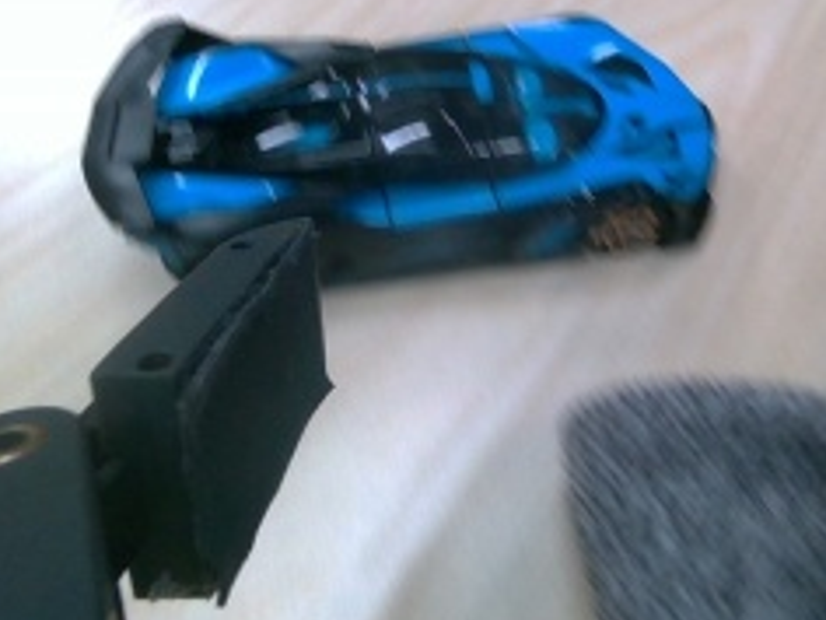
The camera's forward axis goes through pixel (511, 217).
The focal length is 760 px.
1. quick one: x, y, z of the car from the camera in centimeters? axes x right, y down, z forward.
(-0.1, -1.8, 18.1)
